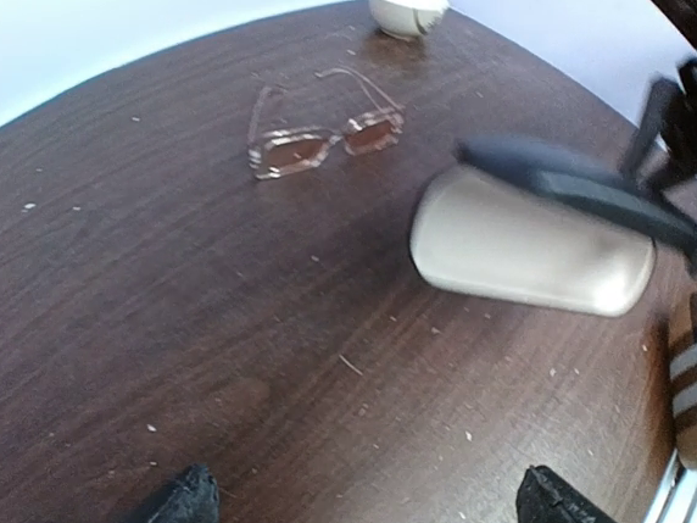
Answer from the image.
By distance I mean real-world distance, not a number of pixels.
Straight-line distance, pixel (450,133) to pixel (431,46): two hundred twenty millimetres.
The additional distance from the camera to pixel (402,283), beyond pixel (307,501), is ninety-three millimetres.
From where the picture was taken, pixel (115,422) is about two hundred ten millimetres away.
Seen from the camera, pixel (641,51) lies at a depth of five hundred two millimetres.
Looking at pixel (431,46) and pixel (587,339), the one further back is pixel (431,46).
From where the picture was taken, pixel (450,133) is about four hundred twelve millimetres away.
